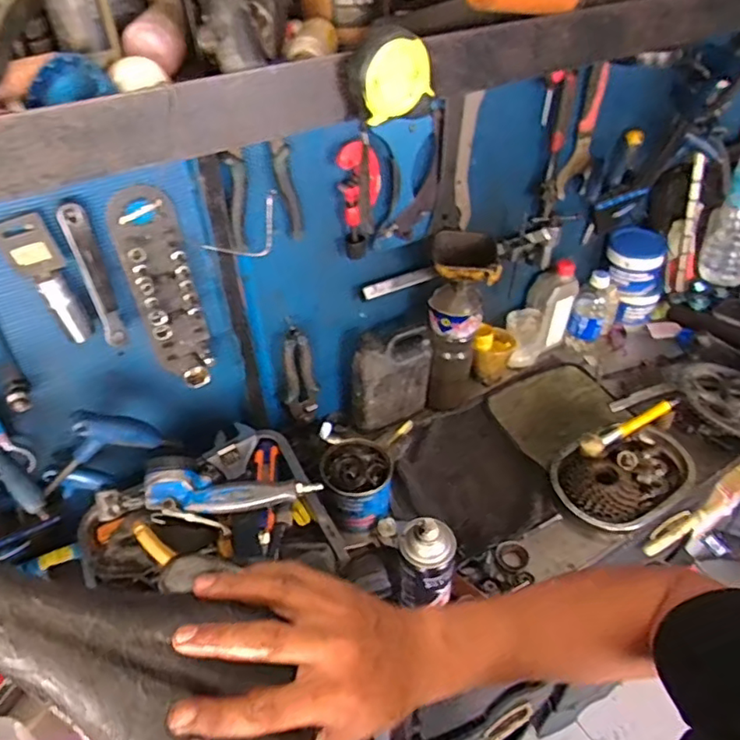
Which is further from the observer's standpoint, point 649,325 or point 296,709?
point 649,325

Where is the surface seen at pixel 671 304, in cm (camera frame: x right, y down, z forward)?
(62.0, -13.4, 118.6)

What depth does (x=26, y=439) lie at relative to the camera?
704 millimetres

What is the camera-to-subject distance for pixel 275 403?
87.9 cm

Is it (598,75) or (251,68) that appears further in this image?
(598,75)

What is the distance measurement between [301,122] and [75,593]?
355 millimetres

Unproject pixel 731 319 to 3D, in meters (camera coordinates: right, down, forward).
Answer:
(0.706, -0.098, 1.127)

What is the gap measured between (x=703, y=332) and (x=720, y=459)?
336 mm

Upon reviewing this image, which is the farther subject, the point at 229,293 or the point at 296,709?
the point at 229,293

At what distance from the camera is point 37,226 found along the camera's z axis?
1.855 feet

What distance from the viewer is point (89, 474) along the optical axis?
2.405ft

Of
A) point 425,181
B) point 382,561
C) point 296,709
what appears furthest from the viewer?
point 425,181

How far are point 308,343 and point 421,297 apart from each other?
0.639ft

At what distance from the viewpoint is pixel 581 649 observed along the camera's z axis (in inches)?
16.34

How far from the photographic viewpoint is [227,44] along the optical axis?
0.395m

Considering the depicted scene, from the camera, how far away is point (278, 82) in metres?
0.410

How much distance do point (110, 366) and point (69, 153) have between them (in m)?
0.385

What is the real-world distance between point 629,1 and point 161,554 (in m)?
0.737

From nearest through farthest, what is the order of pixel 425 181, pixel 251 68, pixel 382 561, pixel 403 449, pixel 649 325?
pixel 251 68 < pixel 382 561 < pixel 425 181 < pixel 403 449 < pixel 649 325

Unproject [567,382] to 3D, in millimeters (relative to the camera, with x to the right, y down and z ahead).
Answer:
(363, 24, 1062)

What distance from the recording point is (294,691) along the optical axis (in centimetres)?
32.5

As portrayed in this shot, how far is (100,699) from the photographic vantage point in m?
0.310

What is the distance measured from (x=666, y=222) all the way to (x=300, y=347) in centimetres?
79.2
